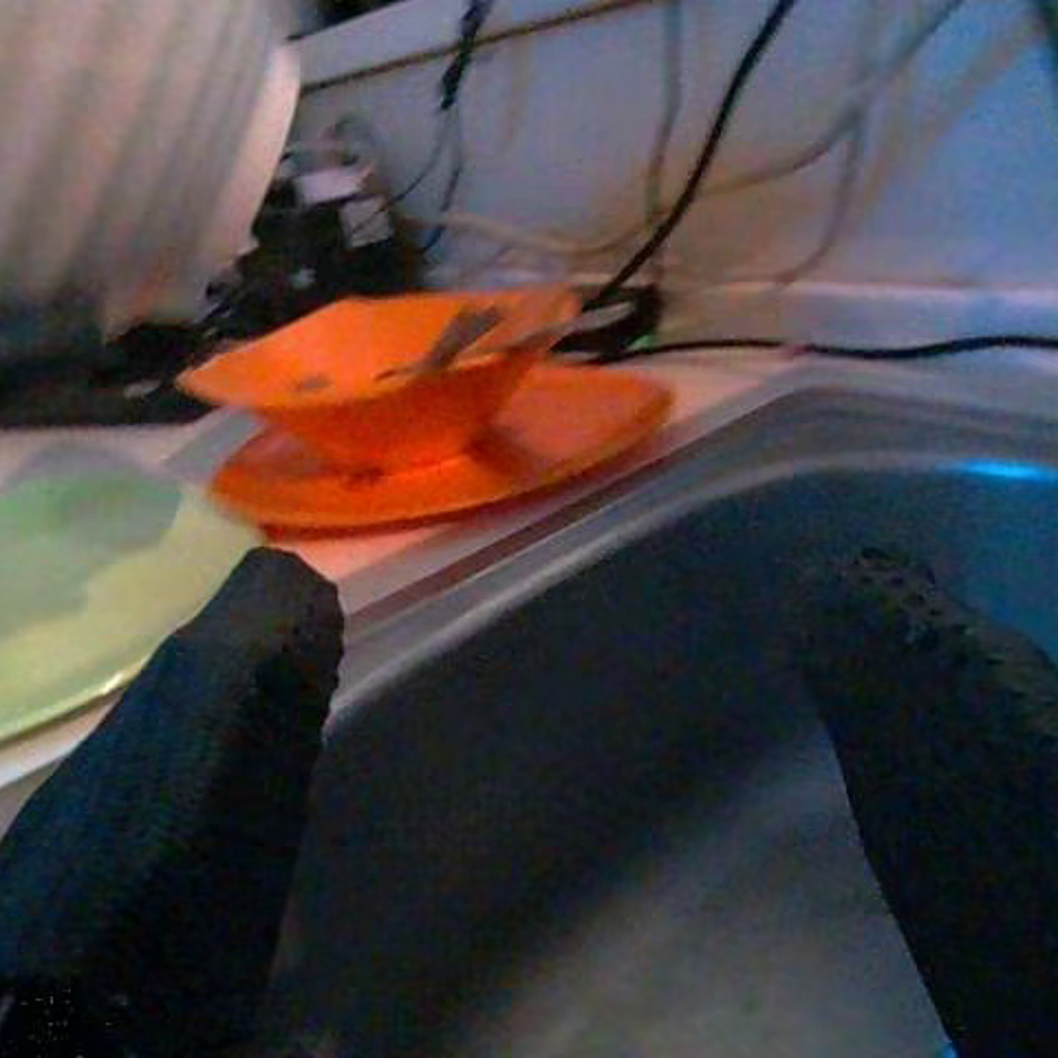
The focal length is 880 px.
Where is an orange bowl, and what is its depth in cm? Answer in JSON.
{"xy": [430, 413], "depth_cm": 39.5}
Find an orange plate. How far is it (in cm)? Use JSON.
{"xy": [571, 417], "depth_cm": 44.0}
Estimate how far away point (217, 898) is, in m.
0.064
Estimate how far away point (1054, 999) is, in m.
0.063
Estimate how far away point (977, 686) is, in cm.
7.3
